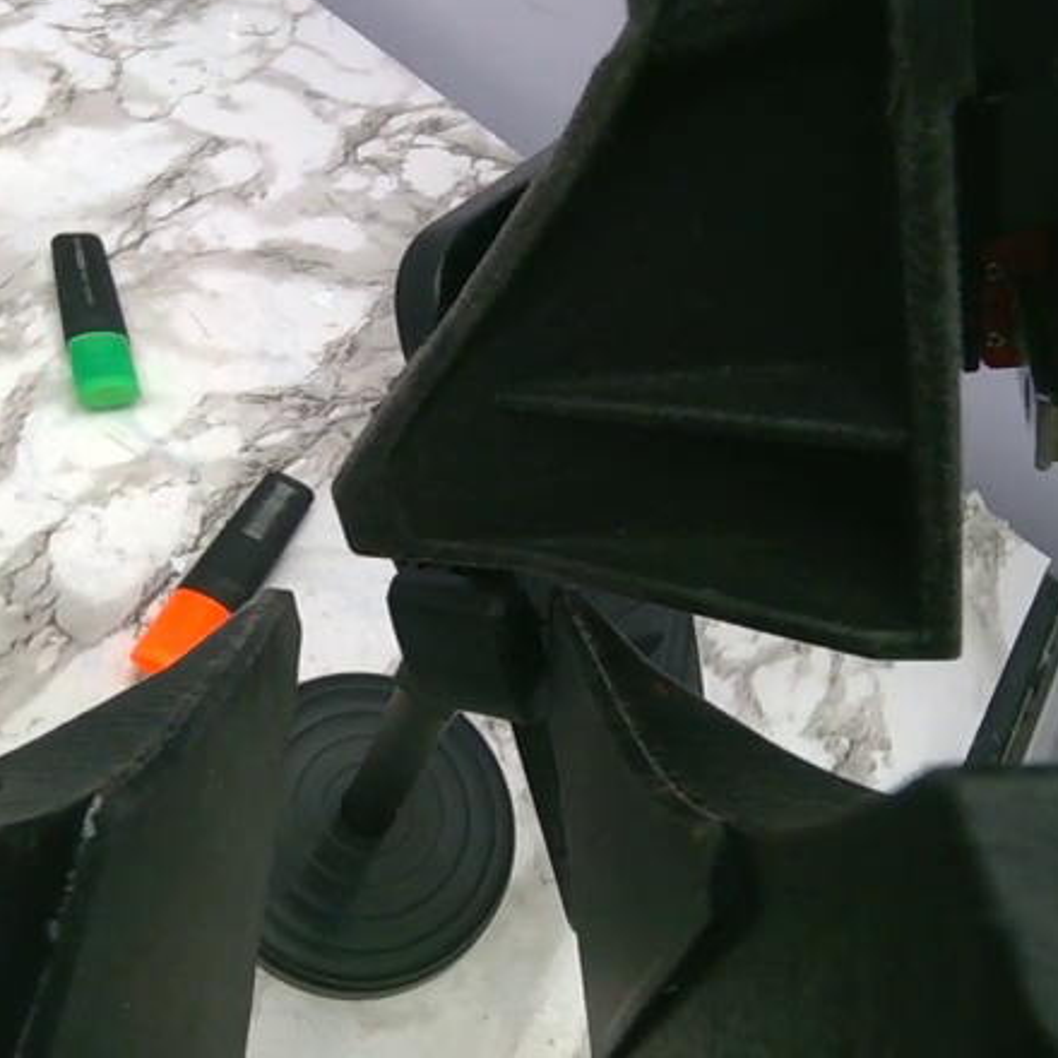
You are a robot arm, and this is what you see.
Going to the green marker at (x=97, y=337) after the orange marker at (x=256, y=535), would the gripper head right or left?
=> Left.
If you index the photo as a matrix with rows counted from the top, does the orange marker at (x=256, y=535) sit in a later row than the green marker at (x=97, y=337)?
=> Yes.
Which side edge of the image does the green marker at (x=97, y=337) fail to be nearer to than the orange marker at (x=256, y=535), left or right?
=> Right.
